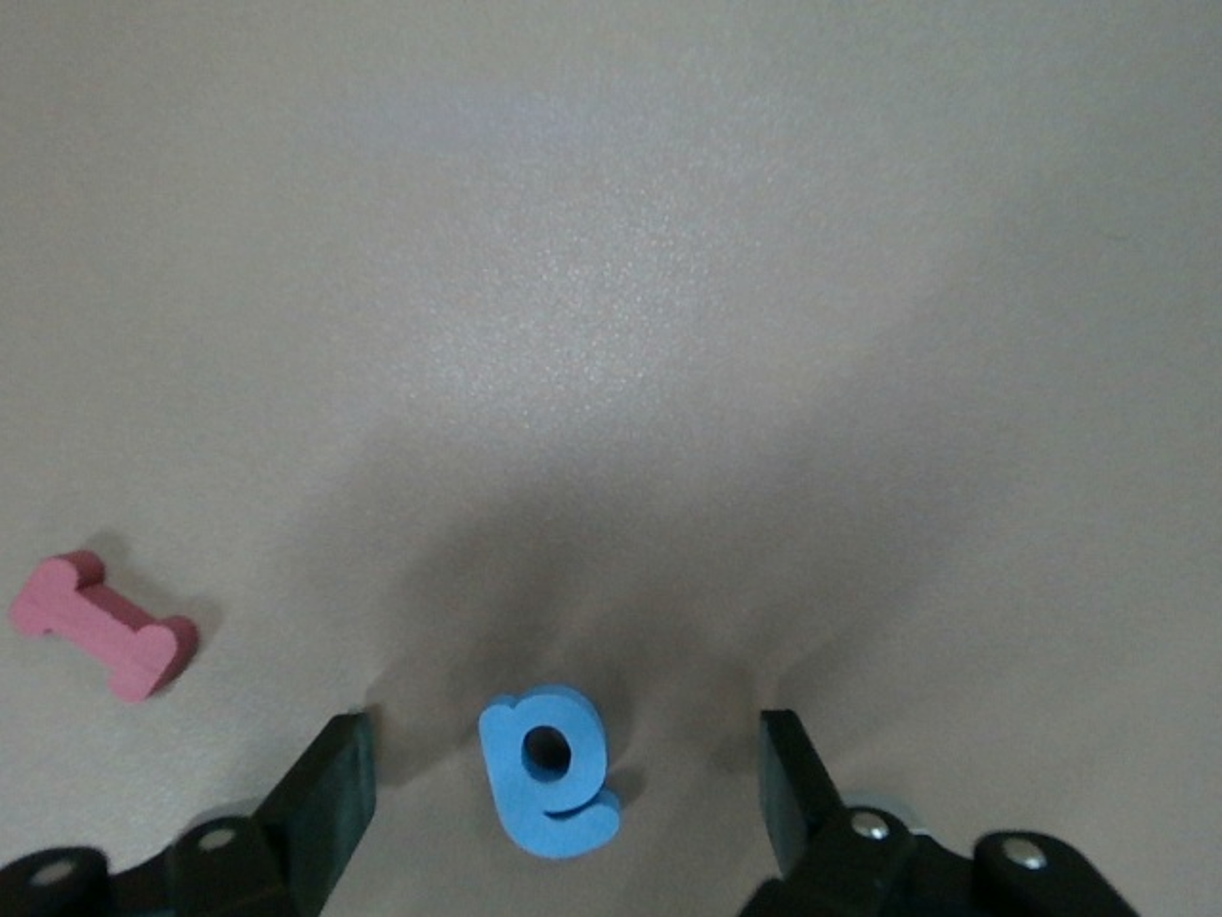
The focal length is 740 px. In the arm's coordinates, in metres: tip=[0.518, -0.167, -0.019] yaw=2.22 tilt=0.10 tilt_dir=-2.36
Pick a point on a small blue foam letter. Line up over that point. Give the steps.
Small blue foam letter: pixel (547, 772)
Going straight down, the gripper lands at: (566, 730)
Gap right in the picture ≈ -0.003 m
Gap up in the picture ≈ -0.004 m
Picture right, in the arm's axes = (cos(yaw), sin(yaw)) = (cos(2.22), sin(2.22)) = (-0.605, 0.797)
Picture up, in the arm's axes = (-sin(yaw), cos(yaw)) = (-0.797, -0.605)
Move = gap right × picture right + gap up × picture up = -0.003 × (-0.605, 0.797) + (-0.004) × (-0.797, -0.605) = (0.005, 0.000) m
New position = tip + move = (0.518, -0.167) + (0.005, 0.000) = (0.523, -0.167) m
Length of the move = √(0.005² + 0.000²) = 0.005 m
Already lined up (within 0.02 m)? 0.005 < 0.02, so yes
